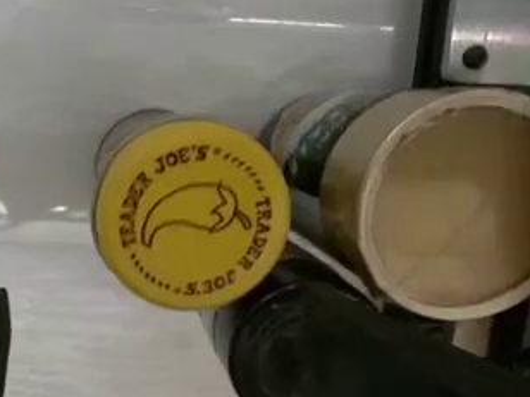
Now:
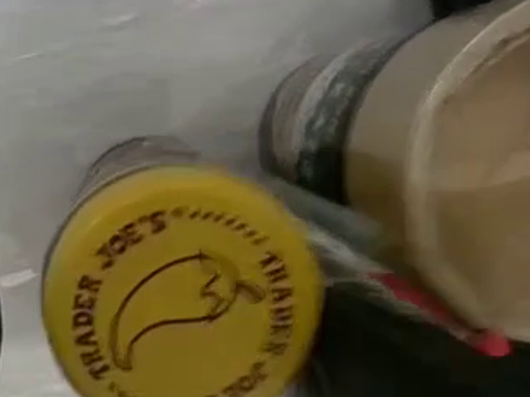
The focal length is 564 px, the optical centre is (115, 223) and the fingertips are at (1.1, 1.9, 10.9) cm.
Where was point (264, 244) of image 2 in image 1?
[262, 191]
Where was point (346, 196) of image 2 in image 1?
[319, 189]
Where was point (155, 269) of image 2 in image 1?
[190, 183]
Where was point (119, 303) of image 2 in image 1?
[158, 199]
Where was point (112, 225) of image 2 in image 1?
[167, 142]
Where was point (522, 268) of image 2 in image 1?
[416, 256]
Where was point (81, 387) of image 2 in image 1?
[109, 252]
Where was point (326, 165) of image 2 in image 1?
[309, 165]
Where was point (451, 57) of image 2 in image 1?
[415, 110]
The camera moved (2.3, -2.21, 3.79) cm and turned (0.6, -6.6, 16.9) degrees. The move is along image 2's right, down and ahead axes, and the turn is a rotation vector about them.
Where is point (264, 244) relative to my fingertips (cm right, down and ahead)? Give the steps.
In image 1: (262, 191)
Lens distortion: small
With the camera's turn undone = (262, 191) rotated by (-0.6, 6.6, -16.9) degrees = (317, 143)
Disparity in y = 143 − 244 = -101 px
Pixels from centre = 143 − 223 = -80 px
Depth = (focal length × move down − pixels from centre × move ahead) ÷ disparity = (564 × (-2.21) − (-80) × 3.79) ÷ (-101) = (-1246.44 − (-303.2)) ÷ (-101) = -943.24 ÷ (-101) = 9.3 cm
Right of the camera = (x − centre x) × depth ÷ focal length = (264 − 115) × 9.3 ÷ 564 = 2.5 cm
Down from the camera = (y − centre y) × depth ÷ focal length = (244 − 223) × 9.3 ÷ 564 = 0.3 cm
Offset = (right, down, depth) − fingertips = (2.5, 0.3, 9.3) − (1.1, 1.9, 10.9) = (1.4, -1.6, -1.6) cm
Is that point where the fingertips would close? no
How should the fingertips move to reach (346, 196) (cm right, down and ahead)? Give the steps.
In image 1: (319, 189)
Lens distortion: small
With the camera's turn undone = (319, 189) rotated by (-0.6, 6.6, -16.9) degrees = (376, 123)
Disparity in y = 123 − 196 = -73 px
Pixels from centre = 123 − 223 = -100 px
Depth = (focal length × move down − pixels from centre × move ahead) ÷ disparity = (564 × (-2.21) − (-100) × 3.79) ÷ (-73) = (-1246.44 − (-379)) ÷ (-73) = -867.44 ÷ (-73) = 11.9 cm
Right of the camera = (x − centre x) × depth ÷ focal length = (346 − 115) × 11.9 ÷ 564 = 4.9 cm
Down from the camera = (y − centre y) × depth ÷ focal length = (196 − 223) × 11.9 ÷ 564 = -0.6 cm
Offset = (right, down, depth) − fingertips = (4.9, -0.6, 11.9) − (1.1, 1.9, 10.9) = (3.8, -2.5, 1.0) cm
Is that point where the fingertips would close? no
